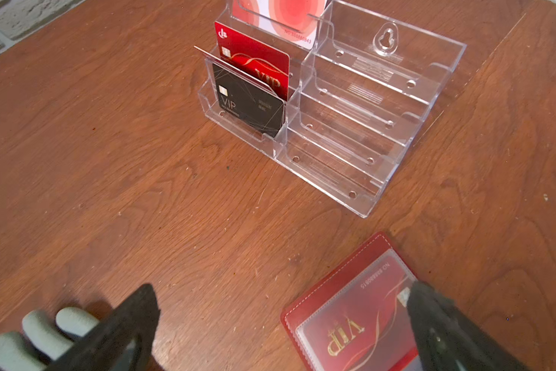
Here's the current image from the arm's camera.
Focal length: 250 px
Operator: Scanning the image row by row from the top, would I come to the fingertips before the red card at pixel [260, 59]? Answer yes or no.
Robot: No.
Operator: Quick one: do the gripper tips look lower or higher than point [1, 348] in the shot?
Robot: Higher.
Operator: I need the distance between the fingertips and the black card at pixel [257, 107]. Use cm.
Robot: Approximately 18.0 cm.
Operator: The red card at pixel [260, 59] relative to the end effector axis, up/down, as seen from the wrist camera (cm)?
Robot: 5.2 cm up.
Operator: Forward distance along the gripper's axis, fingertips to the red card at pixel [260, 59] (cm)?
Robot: Approximately 18.4 cm.
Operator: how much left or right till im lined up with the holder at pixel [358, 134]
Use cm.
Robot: 8.1 cm to the right.
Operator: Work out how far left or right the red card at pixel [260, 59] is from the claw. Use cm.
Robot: 1.7 cm to the left.
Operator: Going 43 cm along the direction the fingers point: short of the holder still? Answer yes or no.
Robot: No.
